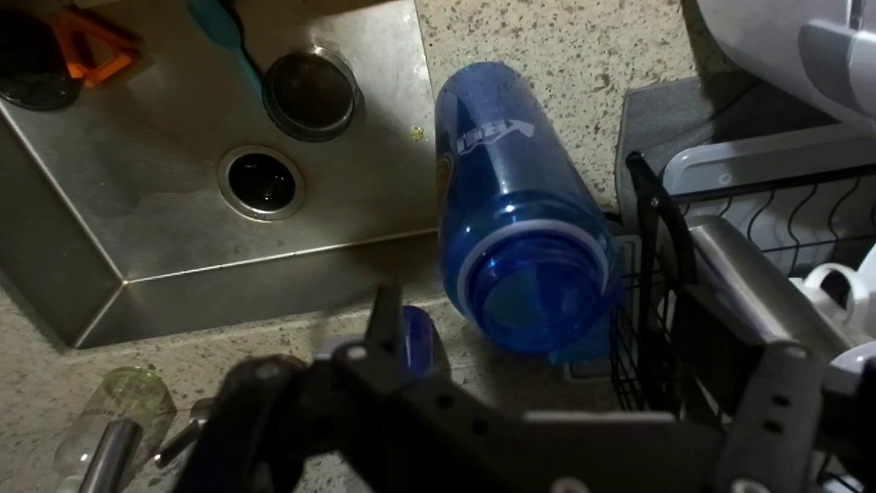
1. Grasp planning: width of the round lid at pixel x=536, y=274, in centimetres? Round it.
approx. 6 centimetres
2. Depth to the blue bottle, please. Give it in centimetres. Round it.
approx. 23 centimetres
